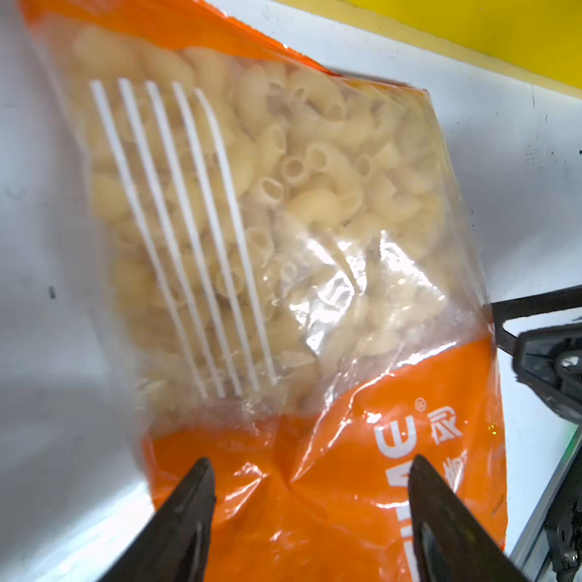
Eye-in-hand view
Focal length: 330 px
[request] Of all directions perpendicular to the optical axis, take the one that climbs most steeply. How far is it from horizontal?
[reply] 33°
